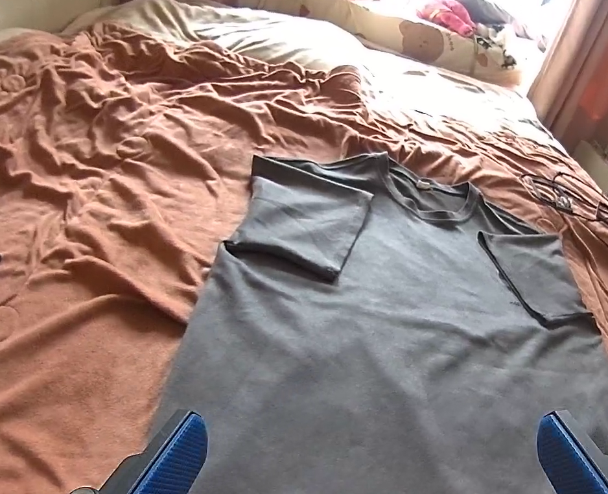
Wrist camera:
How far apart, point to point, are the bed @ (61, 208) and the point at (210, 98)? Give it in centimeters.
The distance from the bed @ (61, 208) to the point at (210, 98) is 36.2 cm.
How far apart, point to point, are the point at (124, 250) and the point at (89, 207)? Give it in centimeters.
The distance from the point at (124, 250) to the point at (89, 207) is 11.0 cm.
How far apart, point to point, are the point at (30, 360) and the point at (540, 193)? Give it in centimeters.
The distance from the point at (30, 360) to the point at (540, 193) is 89.8 cm.
